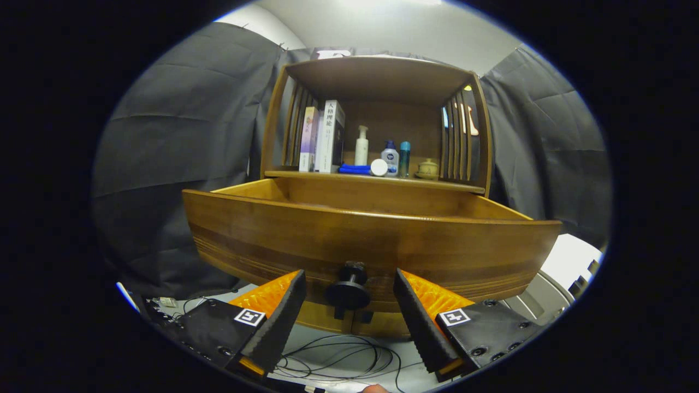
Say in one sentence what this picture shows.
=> A two-jawed gripper is in front of a wooden cabinet with an open drawer and a shelf of books and bottles above it.
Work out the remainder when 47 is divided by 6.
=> 5
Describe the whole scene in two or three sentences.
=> A wide fisheye view shows a brown wooden cabinet with its drawer pulled out, and books, bottles and a small lidded pot on the shelf above. Dark cloth hangs on both sides, and black cables lie on the pale floor below. The gripper's two black and orange jaws reach in from the bottom of the picture.
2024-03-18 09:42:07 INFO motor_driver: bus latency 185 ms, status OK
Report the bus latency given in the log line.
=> 185 ms
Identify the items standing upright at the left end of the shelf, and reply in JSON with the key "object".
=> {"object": "books"}
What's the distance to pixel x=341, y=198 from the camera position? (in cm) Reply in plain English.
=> It's 46.5 cm away.
